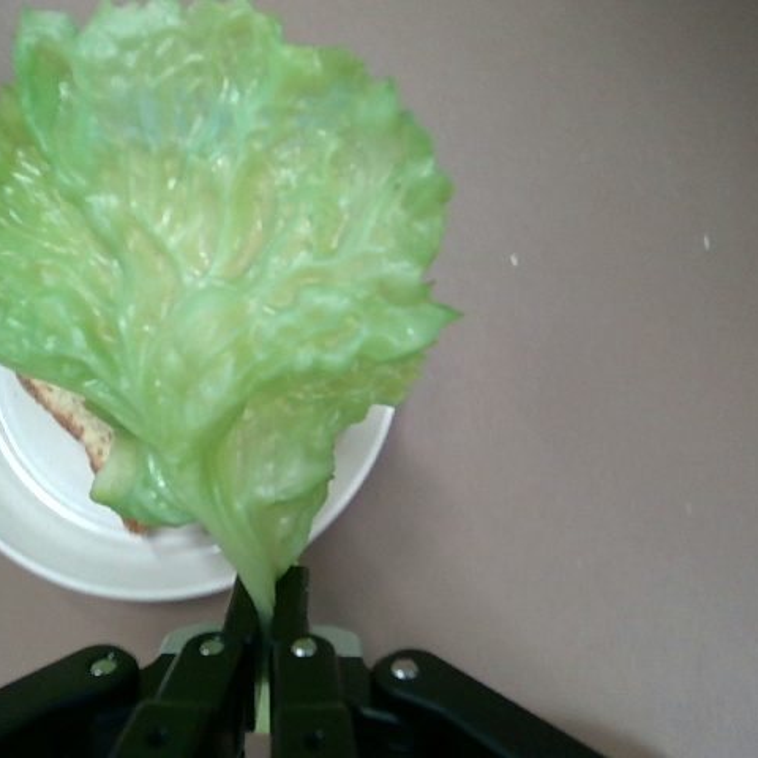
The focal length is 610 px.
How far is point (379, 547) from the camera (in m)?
0.258
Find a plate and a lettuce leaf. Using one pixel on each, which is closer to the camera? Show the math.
Plate: at (13, 472), depth ≈ 25.3 cm
Lettuce leaf: at (180, 228), depth ≈ 10.8 cm
Depths: 10.8 < 25.3
Closer: lettuce leaf
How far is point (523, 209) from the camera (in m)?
0.268
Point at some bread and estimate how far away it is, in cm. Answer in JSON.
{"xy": [65, 406], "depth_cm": 24.3}
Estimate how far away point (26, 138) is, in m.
0.106
